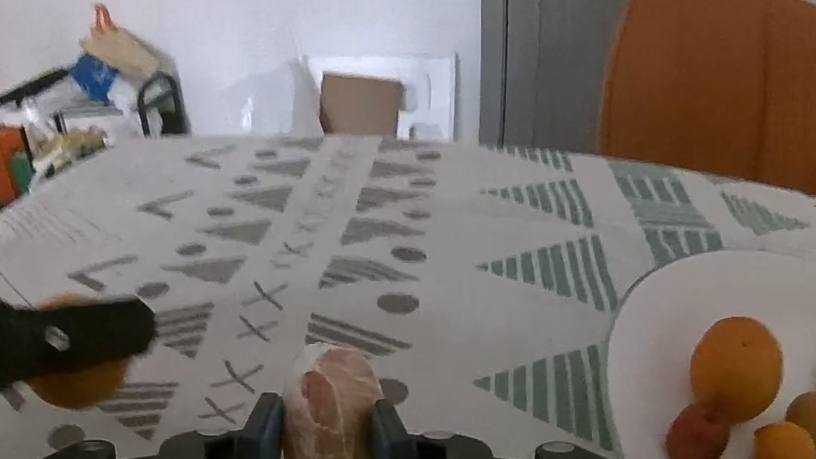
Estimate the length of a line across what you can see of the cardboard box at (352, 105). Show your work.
Actual size ≈ 24.0 cm
Edge pixels: (320, 102), (400, 110)
Size in the image = √((400 - 320)² + (110 - 102)²) = 80 px
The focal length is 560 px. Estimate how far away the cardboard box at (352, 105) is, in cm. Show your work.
Distance from the camera = focal length · actual size / size in the image = 560 · 24.0 / 80 = 168.0 cm
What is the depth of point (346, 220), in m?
0.333
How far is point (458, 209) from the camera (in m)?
0.333
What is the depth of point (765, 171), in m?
0.532
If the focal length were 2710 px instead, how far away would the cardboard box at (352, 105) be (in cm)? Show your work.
Distance from the camera = focal length · actual size / size in the image = 2710 · 24.0 / 80 = 813.0 cm
